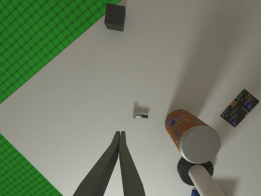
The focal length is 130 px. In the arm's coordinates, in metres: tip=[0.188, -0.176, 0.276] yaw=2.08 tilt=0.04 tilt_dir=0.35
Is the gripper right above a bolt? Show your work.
Bolt: pixel (139, 115)
Spot straight below the gripper: (126, 101)
Offset right in the image ≈ 0.033 m
Offset up in the image ≈ -0.033 m
Image right, in the arm's axes = (cos(yaw), sin(yaw)) = (cos(2.08), sin(2.08)) = (-0.487, 0.873)
Image up, in the arm's axes = (-sin(yaw), cos(yaw)) = (-0.873, -0.487)
Move = offset right * image right + offset up * image up = 0.033 * (-0.487, 0.873) + (-0.033) * (-0.873, -0.487) = (0.013, 0.045) m
New position = tip + move = (0.188, -0.176) + (0.013, 0.045) = (0.201, -0.131) m
Length of the move = sqrt(0.013^2 + 0.045^2) = 0.047 m
Lined up (within 0.02 m)? 0.047 >= 0.02, so no
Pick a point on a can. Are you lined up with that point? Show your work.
Can: pixel (192, 136)
Spot straight below the gripper: (126, 101)
Offset right in the image ≈ 0.118 m
Offset up in the image ≈ -0.039 m
Image right, in the arm's axes = (cos(yaw), sin(yaw)) = (cos(2.08), sin(2.08)) = (-0.487, 0.873)
Image up, in the arm's axes = (-sin(yaw), cos(yaw)) = (-0.873, -0.487)
Move = offset right * image right + offset up * image up = 0.118 * (-0.487, 0.873) + (-0.039) * (-0.873, -0.487) = (-0.023, 0.122) m
New position = tip + move = (0.188, -0.176) + (-0.023, 0.122) = (0.165, -0.054) m
Length of the move = sqrt((-0.023)^2 + 0.122^2) = 0.124 m
Lined up (within 0.02 m)? 0.124 >= 0.02, so no
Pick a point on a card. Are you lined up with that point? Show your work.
Card: pixel (239, 108)
Spot straight below the gripper: (126, 101)
Offset right in the image ≈ 0.283 m
Offset up in the image ≈ -0.017 m
Image right, in the arm's axes = (cos(yaw), sin(yaw)) = (cos(2.08), sin(2.08)) = (-0.487, 0.873)
Image up, in the arm's axes = (-sin(yaw), cos(yaw)) = (-0.873, -0.487)
Move = offset right * image right + offset up * image up = 0.283 * (-0.487, 0.873) + (-0.017) * (-0.873, -0.487) = (-0.123, 0.255) m
New position = tip + move = (0.188, -0.176) + (-0.123, 0.255) = (0.065, 0.079) m
Length of the move = sqrt((-0.123)^2 + 0.255^2) = 0.283 m
Lined up (within 0.02 m)? 0.283 >= 0.02, so no
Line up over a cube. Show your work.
Cube: pixel (115, 17)
Spot straight below the gripper: (126, 101)
Offset right in the image ≈ -0.020 m
Offset up in the image ≈ 0.175 m
Image right, in the arm's axes = (cos(yaw), sin(yaw)) = (cos(2.08), sin(2.08)) = (-0.487, 0.873)
Image up, in the arm's axes = (-sin(yaw), cos(yaw)) = (-0.873, -0.487)
Move = offset right * image right + offset up * image up = -0.020 * (-0.487, 0.873) + 0.175 * (-0.873, -0.487) = (-0.143, -0.103) m
New position = tip + move = (0.188, -0.176) + (-0.143, -0.103) = (0.045, -0.279) m
Length of the move = sqrt((-0.143)^2 + (-0.103)^2) = 0.176 m
Lined up to begin with (within 0.02 m)? 0.176 >= 0.02, so no
